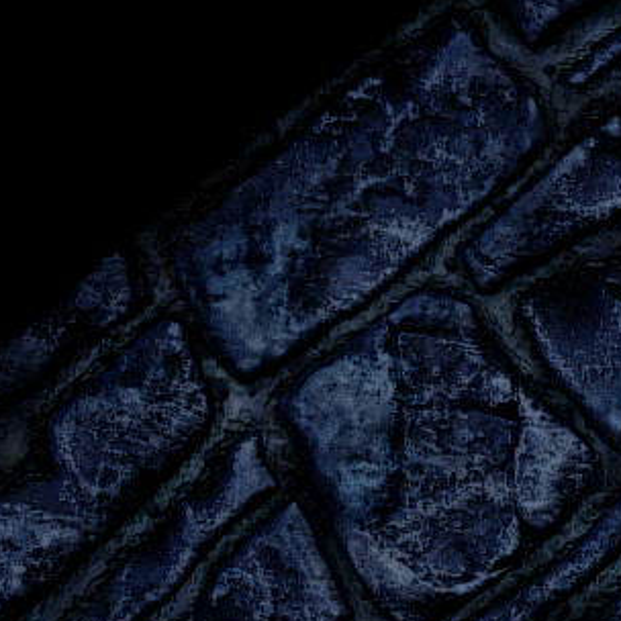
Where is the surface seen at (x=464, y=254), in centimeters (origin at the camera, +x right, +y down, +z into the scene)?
(45, -15, 203)

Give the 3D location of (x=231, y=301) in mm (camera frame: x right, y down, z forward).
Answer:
(-235, -19, 1921)

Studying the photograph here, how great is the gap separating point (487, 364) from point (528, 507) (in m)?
0.43

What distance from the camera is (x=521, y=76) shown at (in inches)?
85.7

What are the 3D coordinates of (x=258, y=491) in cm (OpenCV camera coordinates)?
(-15, 52, 180)

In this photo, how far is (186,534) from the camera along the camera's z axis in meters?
1.75

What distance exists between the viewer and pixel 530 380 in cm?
196

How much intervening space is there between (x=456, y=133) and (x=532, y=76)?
0.30 metres

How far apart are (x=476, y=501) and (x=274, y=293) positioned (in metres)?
0.84

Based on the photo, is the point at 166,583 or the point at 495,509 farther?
the point at 495,509

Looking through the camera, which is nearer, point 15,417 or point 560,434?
point 15,417

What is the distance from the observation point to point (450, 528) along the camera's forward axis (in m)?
1.84

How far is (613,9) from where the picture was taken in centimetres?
226

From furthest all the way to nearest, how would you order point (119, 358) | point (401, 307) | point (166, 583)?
point (401, 307) > point (119, 358) > point (166, 583)

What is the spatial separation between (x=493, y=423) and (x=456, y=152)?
82 centimetres

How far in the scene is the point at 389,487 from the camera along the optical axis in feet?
6.05

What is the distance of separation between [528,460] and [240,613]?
94 centimetres

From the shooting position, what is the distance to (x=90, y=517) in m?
1.73

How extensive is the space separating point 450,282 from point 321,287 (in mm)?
381

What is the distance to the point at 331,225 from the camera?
79.0 inches

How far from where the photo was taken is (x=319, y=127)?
207 cm

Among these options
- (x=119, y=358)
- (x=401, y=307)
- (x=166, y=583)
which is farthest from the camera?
(x=401, y=307)
